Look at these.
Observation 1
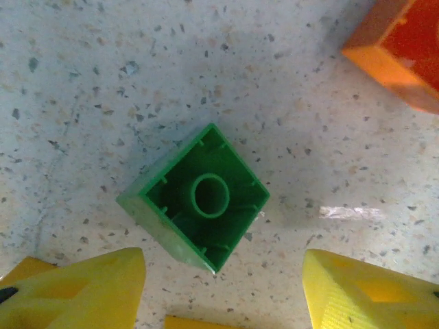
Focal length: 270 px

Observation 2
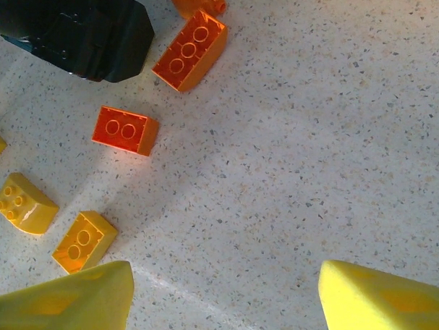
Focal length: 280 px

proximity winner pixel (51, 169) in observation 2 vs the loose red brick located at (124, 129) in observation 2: the loose red brick located at (124, 129) in observation 2
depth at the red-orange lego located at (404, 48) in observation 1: 0.063 m
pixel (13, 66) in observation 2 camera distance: 0.305 m
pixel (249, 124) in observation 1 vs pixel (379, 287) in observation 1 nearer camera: pixel (379, 287) in observation 1
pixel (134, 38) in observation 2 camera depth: 0.211 m
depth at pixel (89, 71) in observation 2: 0.192 m
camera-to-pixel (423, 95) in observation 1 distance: 0.071 m
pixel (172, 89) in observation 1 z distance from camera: 0.088 m
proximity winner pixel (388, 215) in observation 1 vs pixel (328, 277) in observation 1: pixel (328, 277) in observation 1
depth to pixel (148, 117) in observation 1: 0.091 m
